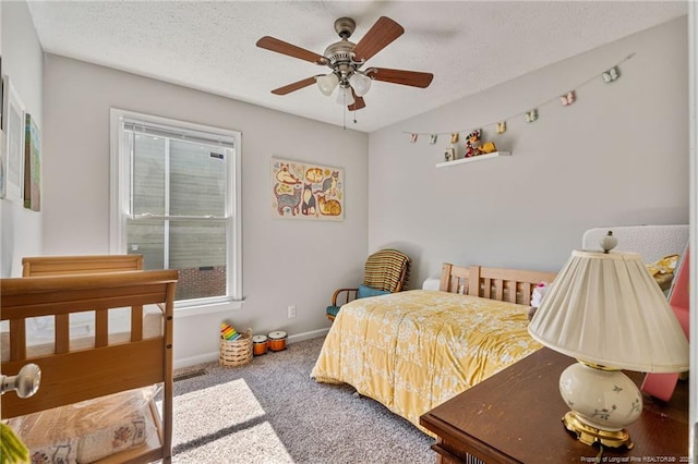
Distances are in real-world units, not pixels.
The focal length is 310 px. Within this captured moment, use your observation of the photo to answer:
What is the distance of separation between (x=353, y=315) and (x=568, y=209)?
1751 mm

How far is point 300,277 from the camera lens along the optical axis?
340 centimetres

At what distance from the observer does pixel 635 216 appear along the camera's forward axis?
6.55 feet

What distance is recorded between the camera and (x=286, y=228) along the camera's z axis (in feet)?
10.9

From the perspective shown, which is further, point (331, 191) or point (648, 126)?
point (331, 191)

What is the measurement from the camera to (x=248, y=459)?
1644mm

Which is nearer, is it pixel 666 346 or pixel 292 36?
pixel 666 346

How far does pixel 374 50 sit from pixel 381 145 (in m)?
2.17

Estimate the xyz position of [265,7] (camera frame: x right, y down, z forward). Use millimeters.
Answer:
(-460, -1243, 1731)

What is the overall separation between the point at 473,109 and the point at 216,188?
2.50 metres

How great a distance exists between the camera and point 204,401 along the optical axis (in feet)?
7.18

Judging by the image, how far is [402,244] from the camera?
3.54 meters

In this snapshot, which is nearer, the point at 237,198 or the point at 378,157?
the point at 237,198

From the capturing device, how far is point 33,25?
1.87 metres

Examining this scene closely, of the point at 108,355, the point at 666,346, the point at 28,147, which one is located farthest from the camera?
the point at 28,147

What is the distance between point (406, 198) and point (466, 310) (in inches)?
65.5

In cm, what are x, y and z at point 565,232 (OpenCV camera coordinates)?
(159, 0, 231)

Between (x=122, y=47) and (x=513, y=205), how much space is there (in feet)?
10.2

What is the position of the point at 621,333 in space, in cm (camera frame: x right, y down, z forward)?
(51, 19, 58)

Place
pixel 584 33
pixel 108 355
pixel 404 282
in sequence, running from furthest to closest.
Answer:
pixel 404 282 > pixel 584 33 > pixel 108 355

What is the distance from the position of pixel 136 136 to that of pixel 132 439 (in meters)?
2.31

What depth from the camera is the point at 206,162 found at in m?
2.90

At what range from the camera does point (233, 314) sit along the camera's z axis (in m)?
2.98
